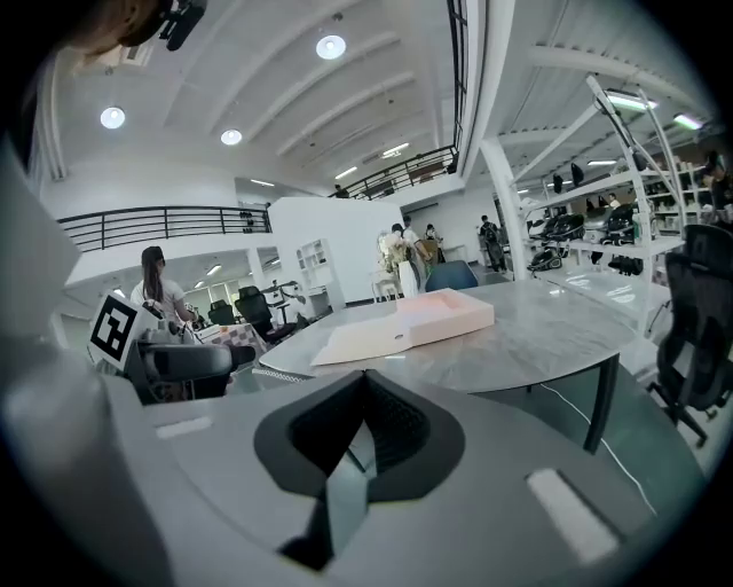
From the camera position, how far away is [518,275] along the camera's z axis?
2.082m

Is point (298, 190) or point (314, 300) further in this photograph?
point (298, 190)

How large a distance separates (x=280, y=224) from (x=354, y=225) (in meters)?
2.605

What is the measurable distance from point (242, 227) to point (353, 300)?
407.9 centimetres

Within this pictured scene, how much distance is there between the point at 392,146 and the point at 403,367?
322.82 inches

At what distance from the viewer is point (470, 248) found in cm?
486.0

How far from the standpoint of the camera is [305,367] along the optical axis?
48.2 centimetres

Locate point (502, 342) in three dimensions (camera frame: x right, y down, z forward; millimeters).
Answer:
(318, 128, 332)

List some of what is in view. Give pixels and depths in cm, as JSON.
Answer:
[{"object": "box", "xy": [446, 317], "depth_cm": 42.5}]

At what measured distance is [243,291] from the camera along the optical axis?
7.343 ft

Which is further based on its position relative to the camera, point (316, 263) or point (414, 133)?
point (414, 133)

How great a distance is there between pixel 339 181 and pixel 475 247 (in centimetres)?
629.5

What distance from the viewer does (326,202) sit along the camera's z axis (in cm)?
418.6

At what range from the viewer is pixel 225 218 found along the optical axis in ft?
13.218

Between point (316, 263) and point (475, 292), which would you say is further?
point (316, 263)

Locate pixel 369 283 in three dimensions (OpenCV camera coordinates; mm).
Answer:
(96, -79, 4157)

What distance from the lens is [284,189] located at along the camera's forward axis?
5951 mm

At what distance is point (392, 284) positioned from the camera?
3700 mm
